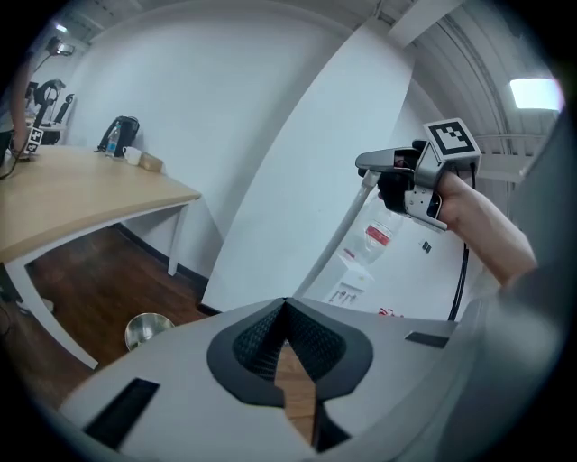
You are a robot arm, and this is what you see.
Report the depth value at the surface at (398,264). Answer in mm. Digits only.
1172
closer to camera: the surface at (214,107) or the surface at (396,272)?
surface at (214,107)
The surface at (389,269) or the surface at (279,269): which one is farther away from the camera?
surface at (389,269)
